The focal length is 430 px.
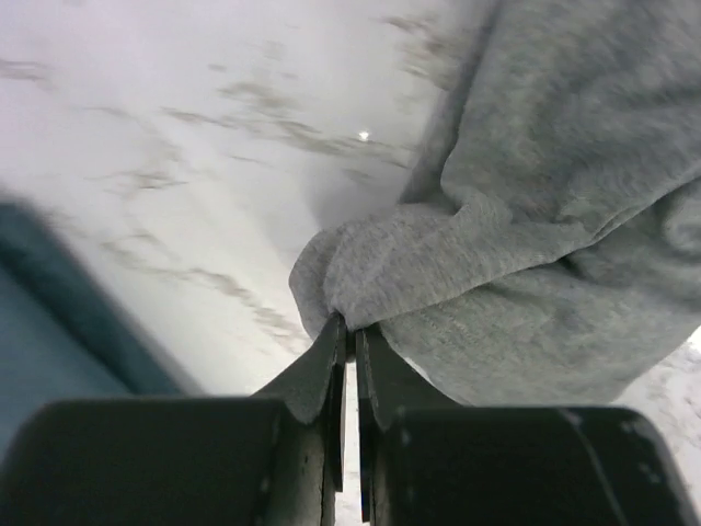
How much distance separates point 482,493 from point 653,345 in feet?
0.595

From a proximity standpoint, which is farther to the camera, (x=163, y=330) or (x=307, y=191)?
(x=163, y=330)

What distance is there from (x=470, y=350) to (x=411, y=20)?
12.7 centimetres

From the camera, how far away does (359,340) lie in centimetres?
11.3

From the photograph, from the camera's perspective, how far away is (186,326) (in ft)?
0.831

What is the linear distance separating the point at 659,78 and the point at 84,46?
22.7 cm

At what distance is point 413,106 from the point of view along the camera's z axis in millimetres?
177

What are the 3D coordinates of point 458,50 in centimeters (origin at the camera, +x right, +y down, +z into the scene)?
(3.9, -8.2, 16.4)

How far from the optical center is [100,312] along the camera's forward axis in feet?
0.795

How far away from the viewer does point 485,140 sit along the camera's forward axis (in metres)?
0.166

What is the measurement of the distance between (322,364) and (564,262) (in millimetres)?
118

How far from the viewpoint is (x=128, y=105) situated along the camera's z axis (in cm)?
19.4

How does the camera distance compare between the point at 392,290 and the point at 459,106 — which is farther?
the point at 459,106

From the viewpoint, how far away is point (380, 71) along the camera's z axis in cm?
17.2

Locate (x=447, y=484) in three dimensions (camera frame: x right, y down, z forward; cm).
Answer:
(0.6, 1.5, 3.0)

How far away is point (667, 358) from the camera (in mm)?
217

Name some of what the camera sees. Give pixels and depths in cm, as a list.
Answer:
- grey cloth (515, 219): 16.4 cm

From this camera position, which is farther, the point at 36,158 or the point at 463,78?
the point at 36,158
